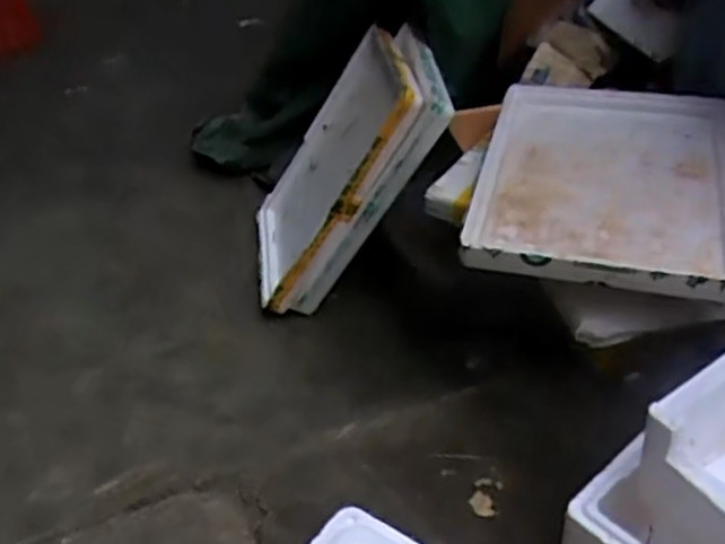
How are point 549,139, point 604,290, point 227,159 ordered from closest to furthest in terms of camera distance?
1. point 604,290
2. point 549,139
3. point 227,159

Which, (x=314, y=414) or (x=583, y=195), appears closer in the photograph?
(x=583, y=195)

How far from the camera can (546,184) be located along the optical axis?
1.369 meters

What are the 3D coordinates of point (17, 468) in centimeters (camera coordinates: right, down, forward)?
(-70.3, 40.1, 157.5)

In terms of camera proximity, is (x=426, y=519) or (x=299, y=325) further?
(x=299, y=325)

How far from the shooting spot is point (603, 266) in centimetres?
118.8

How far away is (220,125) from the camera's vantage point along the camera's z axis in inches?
93.12

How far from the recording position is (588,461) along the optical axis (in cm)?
148.6

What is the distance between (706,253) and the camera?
120.7 cm

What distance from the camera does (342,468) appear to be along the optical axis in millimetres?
1420

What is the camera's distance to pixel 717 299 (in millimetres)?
1198

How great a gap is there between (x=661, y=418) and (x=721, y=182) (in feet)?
1.903

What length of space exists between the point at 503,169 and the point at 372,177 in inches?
11.82

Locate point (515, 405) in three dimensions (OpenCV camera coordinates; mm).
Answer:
(311, 272, 1570)

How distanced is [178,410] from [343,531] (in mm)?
1004

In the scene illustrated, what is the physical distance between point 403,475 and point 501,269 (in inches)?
19.20

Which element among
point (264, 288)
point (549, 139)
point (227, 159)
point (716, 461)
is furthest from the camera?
point (227, 159)

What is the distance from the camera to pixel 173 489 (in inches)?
55.88

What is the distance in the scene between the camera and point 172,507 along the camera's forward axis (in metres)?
1.322

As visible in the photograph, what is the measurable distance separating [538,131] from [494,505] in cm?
72.8

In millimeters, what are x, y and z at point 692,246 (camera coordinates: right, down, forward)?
(523, -40, 1223)

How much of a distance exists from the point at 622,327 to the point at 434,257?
47.0 centimetres

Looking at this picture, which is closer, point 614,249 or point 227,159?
point 614,249
